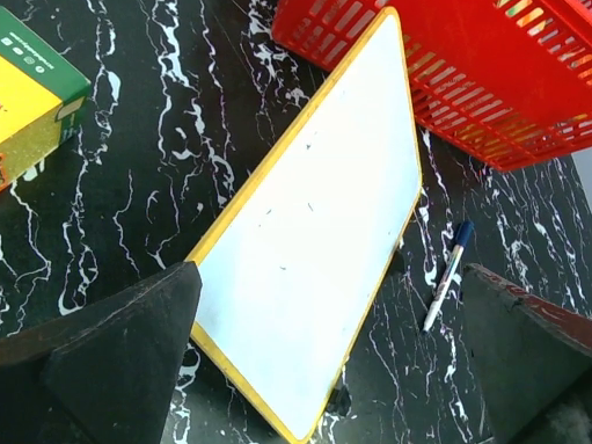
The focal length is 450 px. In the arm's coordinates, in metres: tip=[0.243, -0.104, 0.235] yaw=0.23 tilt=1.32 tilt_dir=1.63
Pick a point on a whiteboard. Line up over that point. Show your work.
Whiteboard: at (292, 260)
Where the gripper would land: (216, 314)
Error right in the picture ~ 0.053 m
Error up in the picture ~ 0.042 m
Picture right, in the arm's axes = (cos(yaw), sin(yaw)) = (cos(0.23), sin(0.23)) = (0.974, 0.228)
Picture up, in the arm's axes = (-sin(yaw), cos(yaw)) = (-0.228, 0.974)
Move = error right * picture right + error up * picture up = 0.053 * (0.974, 0.228) + 0.042 * (-0.228, 0.974) = (0.042, 0.053) m
Target = tip + move = (0.243, -0.104) + (0.042, 0.053) = (0.285, -0.051) m
Distance to move = sqrt(0.042**2 + 0.053**2) = 0.068 m
Already lined up (within 0.02 m)? 0.068 >= 0.02, so no
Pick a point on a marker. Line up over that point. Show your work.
Marker: at (465, 230)
Where the gripper would land: (216, 314)
Error right in the picture ~ 0.344 m
Error up in the picture ~ 0.156 m
Picture right, in the arm's axes = (cos(yaw), sin(yaw)) = (cos(0.23), sin(0.23)) = (0.974, 0.228)
Picture up, in the arm's axes = (-sin(yaw), cos(yaw)) = (-0.228, 0.974)
Move = error right * picture right + error up * picture up = 0.344 * (0.974, 0.228) + 0.156 * (-0.228, 0.974) = (0.299, 0.230) m
Target = tip + move = (0.243, -0.104) + (0.299, 0.230) = (0.542, 0.126) m
Distance to move = sqrt(0.299**2 + 0.230**2) = 0.377 m
Already lined up (within 0.02 m)? 0.377 >= 0.02, so no
